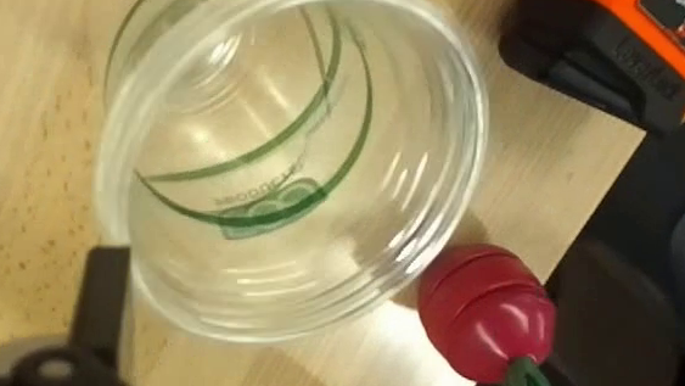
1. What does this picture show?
A clear plastic cup with green printing sits on a light wooden surface, next to a shiny red object with a green end.
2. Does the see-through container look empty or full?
Empty
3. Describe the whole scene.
A see-through cup with green curved lines and a green logo fills much of the view above a light wooden surface. A rounded dark red object with a green end, like a toy vegetable, lies at the lower right. Part of an orange and black item is visible in the upper right corner, and dark gripper parts show at the lower left.
4. Report the depth value at the point at 269,116. Report lengths in mm. Answer in a sentence.
The camera is 320 mm from the point at 269,116.
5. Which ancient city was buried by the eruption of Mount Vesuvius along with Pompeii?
Herculaneum
